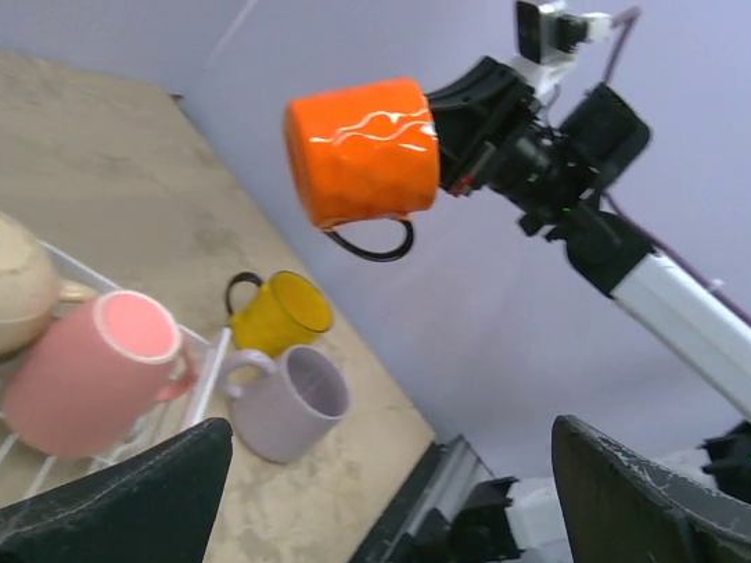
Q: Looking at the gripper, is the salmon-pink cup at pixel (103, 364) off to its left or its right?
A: Left.
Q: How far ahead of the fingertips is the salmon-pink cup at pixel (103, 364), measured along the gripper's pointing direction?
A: The salmon-pink cup at pixel (103, 364) is 12.5 centimeters ahead.
